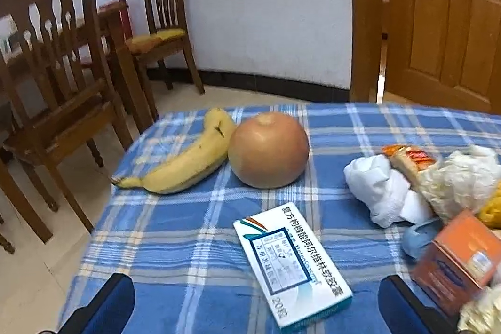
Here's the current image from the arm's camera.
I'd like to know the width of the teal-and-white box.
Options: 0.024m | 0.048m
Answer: 0.048m
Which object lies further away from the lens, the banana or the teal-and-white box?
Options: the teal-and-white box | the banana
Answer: the banana
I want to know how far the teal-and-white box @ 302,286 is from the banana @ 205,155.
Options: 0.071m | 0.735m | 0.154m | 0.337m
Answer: 0.154m
